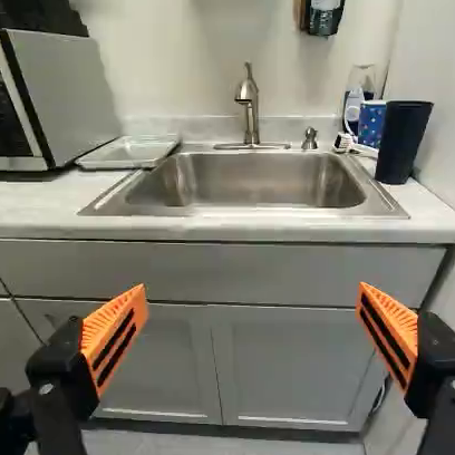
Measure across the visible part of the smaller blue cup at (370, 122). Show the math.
True size: about 12.6 cm
Edge pixels: (368, 145), (374, 100)
Size in pixels = sqrt((374 - 368)^2 + (145 - 100)^2) = 45 px
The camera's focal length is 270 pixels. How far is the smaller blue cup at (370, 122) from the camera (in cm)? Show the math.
Depth = focal length * true size / size in pixels = 270 * 12.6 / 45 = 75.6 cm
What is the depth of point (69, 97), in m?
0.70
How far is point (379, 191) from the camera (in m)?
0.57
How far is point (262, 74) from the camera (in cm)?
89.3
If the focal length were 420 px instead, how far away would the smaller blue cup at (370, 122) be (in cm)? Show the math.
Depth = focal length * true size / size in pixels = 420 * 12.6 / 45 = 117.6 cm
